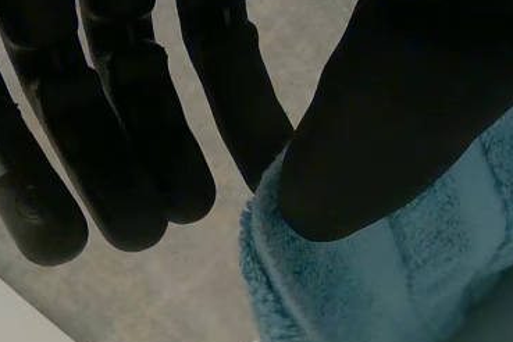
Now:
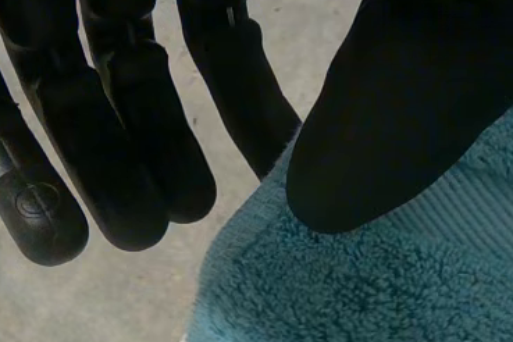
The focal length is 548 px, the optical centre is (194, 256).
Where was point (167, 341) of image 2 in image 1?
[245, 336]
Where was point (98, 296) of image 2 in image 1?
[205, 295]
